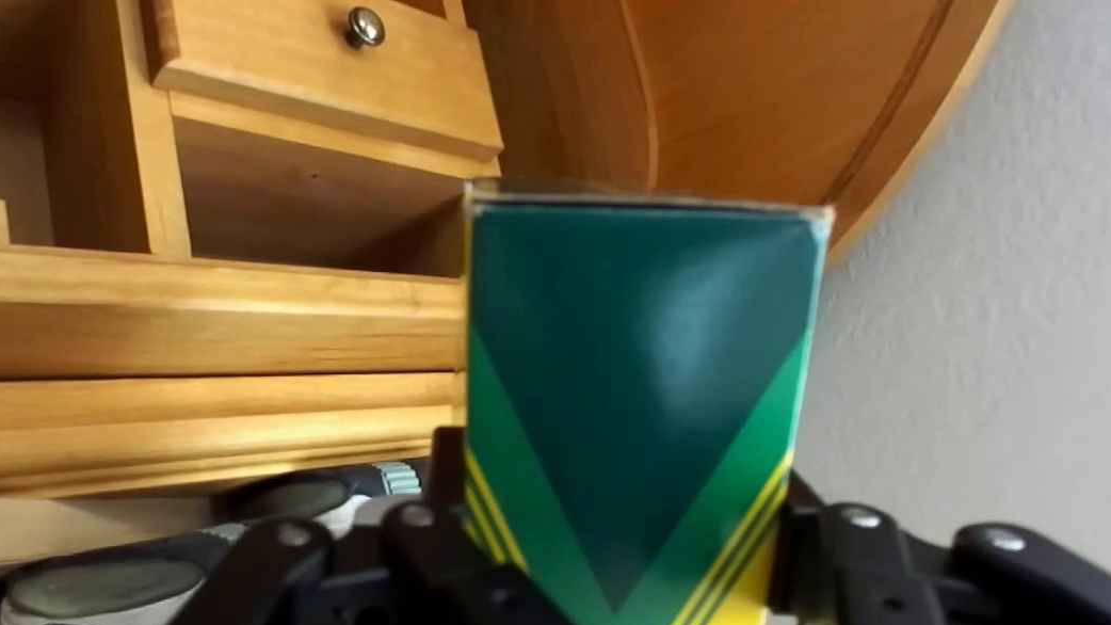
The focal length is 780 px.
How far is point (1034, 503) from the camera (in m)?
0.446
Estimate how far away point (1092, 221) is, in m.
0.422
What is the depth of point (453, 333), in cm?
35.3
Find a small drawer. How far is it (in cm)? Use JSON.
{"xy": [257, 54], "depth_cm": 37.0}
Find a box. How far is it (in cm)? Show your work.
Location: (641, 294)
Edge pixels: (468, 407), (794, 431)
Apparent size = √((794 - 468)² + (431 - 407)²) = 327 px
Physical size ≈ 5.3 cm
Distance from the camera = focal length × physical size / apparent size = 780 × 5.3 / 327 = 12.6 cm
